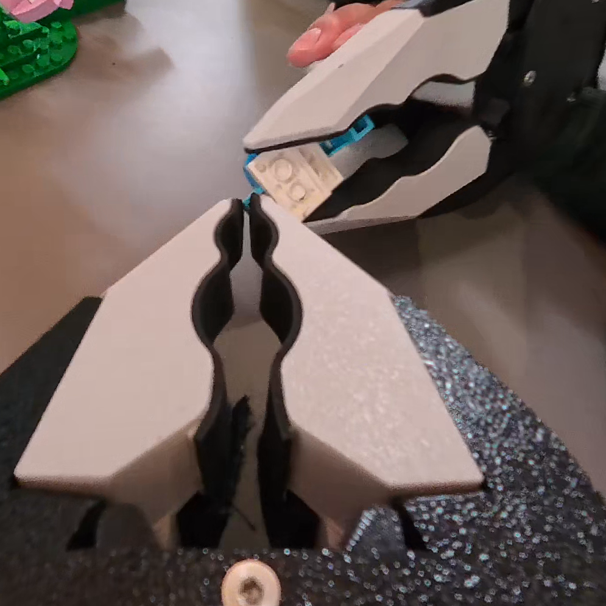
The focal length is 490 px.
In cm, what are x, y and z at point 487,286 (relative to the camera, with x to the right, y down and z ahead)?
(9.4, -1.1, 27.3)

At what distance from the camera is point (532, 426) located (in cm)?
7.8

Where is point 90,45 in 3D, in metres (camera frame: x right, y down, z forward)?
(-0.103, -0.124, 0.212)

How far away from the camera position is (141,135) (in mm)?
204

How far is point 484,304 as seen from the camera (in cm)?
26.5

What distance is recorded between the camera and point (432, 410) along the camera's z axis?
0.258 feet

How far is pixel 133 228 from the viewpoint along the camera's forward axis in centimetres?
18.2

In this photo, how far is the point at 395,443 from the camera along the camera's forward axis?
0.240 ft

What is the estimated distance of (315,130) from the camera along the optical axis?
0.139 meters

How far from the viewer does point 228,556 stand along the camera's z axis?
0.055 metres

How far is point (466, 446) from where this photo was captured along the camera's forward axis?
0.074 metres
